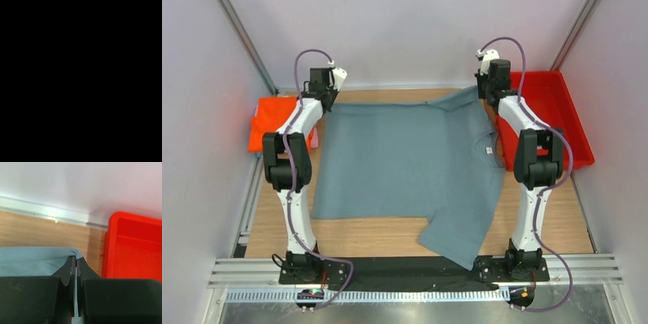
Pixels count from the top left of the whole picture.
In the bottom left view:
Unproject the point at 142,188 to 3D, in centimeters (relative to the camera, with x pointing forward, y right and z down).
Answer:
(21.1, 9.8, -8.8)

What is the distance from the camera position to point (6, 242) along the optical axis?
0.26 m

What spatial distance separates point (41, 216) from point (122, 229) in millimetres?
174

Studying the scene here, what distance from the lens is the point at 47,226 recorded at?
283mm

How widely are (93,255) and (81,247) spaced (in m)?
0.03

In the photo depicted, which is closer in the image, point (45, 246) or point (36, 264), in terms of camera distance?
point (36, 264)

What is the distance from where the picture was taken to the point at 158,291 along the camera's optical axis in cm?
3.3

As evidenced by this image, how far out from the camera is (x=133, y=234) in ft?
0.96

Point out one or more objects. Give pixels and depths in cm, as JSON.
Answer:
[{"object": "metal rail", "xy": [31, 209], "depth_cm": 28.3}, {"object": "red plastic bin", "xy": [145, 259], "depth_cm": 30.6}]

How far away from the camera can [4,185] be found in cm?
23.9

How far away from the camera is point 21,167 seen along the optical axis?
0.642 ft

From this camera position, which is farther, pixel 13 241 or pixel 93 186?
pixel 13 241

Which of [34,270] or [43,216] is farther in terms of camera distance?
[43,216]

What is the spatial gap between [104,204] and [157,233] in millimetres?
127

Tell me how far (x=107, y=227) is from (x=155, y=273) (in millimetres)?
154

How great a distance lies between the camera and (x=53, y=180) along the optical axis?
8.49 inches

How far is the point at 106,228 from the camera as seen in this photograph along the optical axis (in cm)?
31.0

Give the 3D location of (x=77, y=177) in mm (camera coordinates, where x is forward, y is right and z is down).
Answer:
(202, -5, -102)
